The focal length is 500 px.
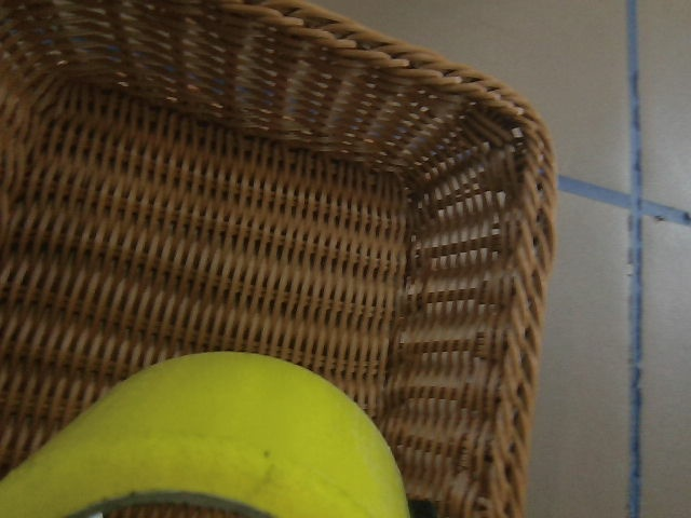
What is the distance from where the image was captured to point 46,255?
0.667 ft

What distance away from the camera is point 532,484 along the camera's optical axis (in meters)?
0.269

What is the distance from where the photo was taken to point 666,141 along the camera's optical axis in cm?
34.5

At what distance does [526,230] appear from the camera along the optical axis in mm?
208

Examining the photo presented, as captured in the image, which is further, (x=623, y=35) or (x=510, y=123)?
(x=623, y=35)

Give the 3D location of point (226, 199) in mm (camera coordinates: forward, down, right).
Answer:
(230, -29, -55)

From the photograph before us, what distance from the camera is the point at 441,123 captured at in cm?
22.7

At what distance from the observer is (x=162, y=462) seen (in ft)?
0.339

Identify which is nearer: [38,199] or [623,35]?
[38,199]

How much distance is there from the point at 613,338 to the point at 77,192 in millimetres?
300

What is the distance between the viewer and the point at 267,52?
7.98 inches

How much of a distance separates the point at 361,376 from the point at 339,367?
0.011 m

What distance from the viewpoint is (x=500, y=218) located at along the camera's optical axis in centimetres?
22.1

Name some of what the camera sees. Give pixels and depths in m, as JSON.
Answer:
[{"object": "basket wall", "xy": [475, 215], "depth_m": 0.233}]

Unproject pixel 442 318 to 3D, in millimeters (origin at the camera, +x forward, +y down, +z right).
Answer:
(231, 26, 44)

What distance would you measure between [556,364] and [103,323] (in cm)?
23.7

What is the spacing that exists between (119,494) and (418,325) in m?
0.161

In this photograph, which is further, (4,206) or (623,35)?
(623,35)
